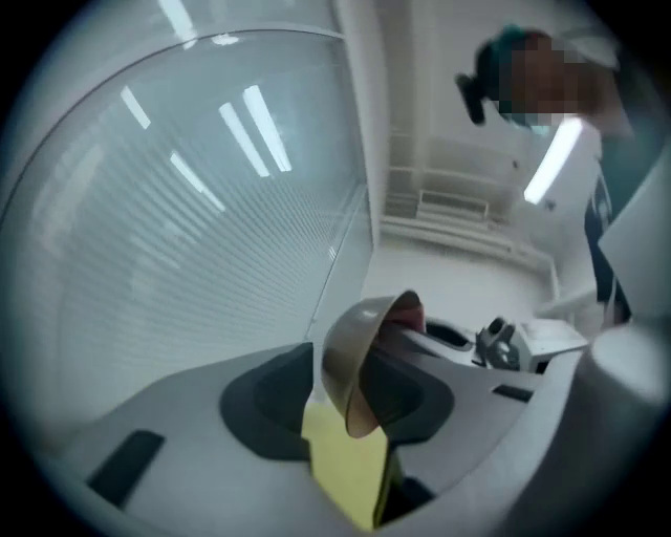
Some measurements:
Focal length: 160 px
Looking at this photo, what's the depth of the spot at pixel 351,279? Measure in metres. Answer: 1.48 m
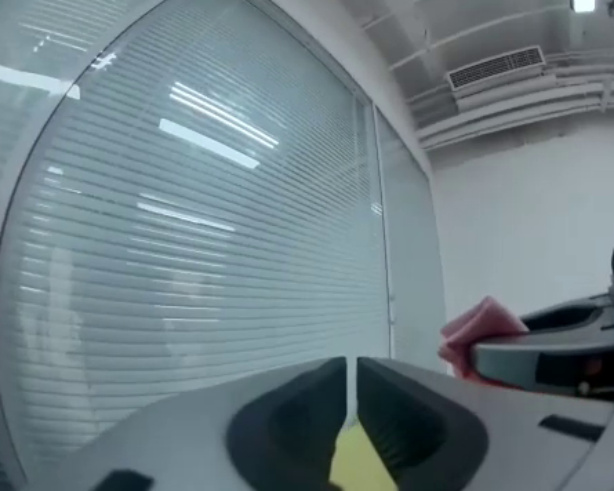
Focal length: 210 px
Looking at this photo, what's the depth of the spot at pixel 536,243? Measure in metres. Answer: 1.06 m
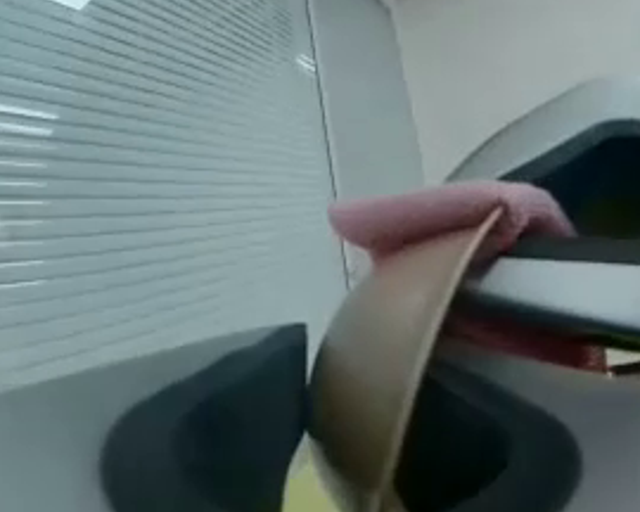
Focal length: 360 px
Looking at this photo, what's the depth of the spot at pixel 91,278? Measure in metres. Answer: 0.40 m
